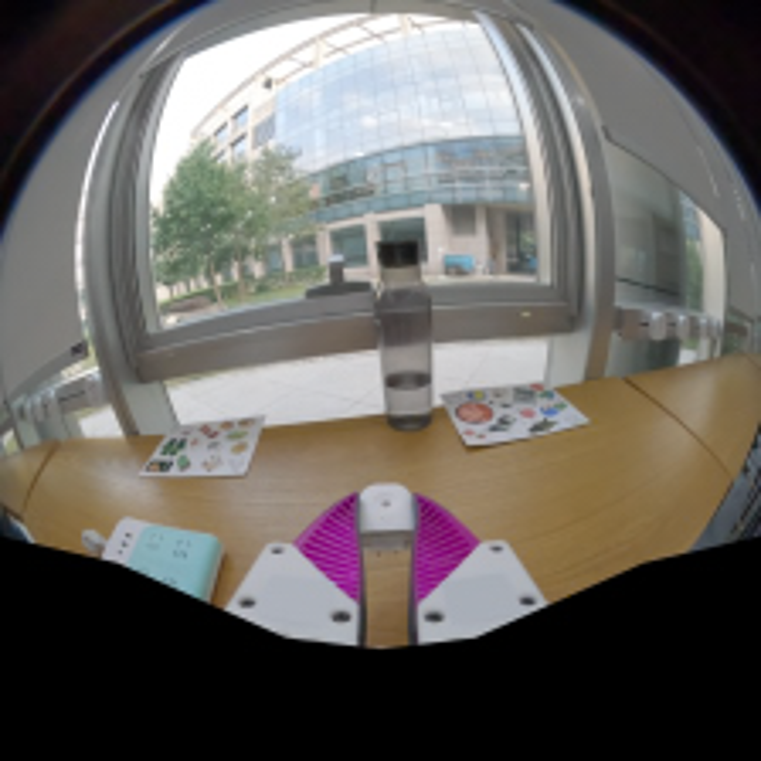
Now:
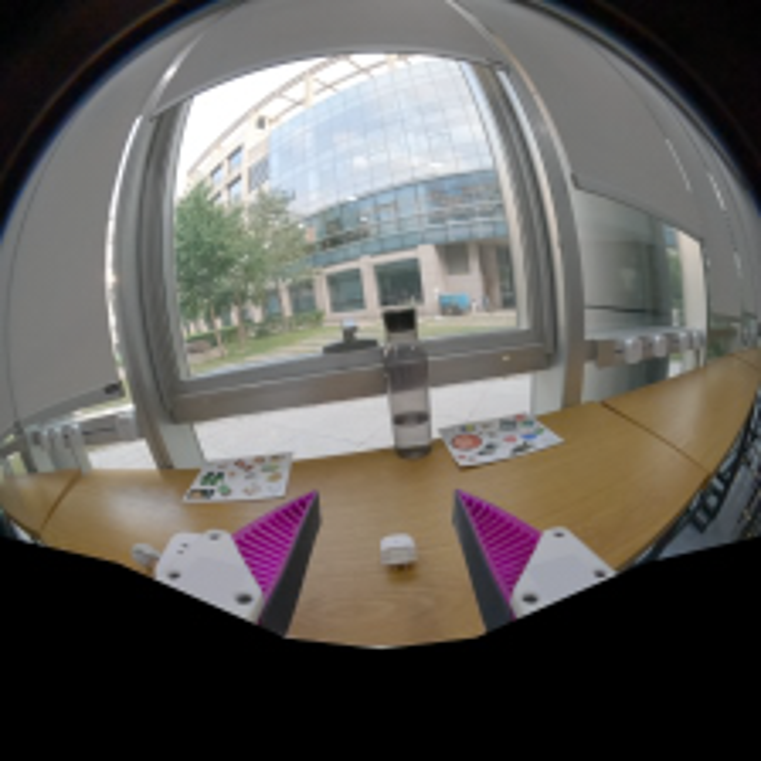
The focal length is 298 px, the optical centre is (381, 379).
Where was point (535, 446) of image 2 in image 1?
[558, 424]
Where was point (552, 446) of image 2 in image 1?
[578, 426]
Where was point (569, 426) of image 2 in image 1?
[593, 403]
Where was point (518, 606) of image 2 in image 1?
on the gripper
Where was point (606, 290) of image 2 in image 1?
[630, 258]
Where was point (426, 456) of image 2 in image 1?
[424, 429]
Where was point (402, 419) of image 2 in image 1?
[396, 381]
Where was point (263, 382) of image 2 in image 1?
[233, 332]
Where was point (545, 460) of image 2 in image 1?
[570, 444]
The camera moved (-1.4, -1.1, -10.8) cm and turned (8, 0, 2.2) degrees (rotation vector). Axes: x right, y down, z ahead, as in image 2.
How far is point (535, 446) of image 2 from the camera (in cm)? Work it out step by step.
In image 1: (558, 424)
Lens distortion: too large to triangulate
Estimated depth ~ 47.2 cm
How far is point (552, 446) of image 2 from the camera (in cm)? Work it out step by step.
In image 1: (578, 426)
Lens distortion: too large to triangulate
Estimated depth ~ 45.8 cm
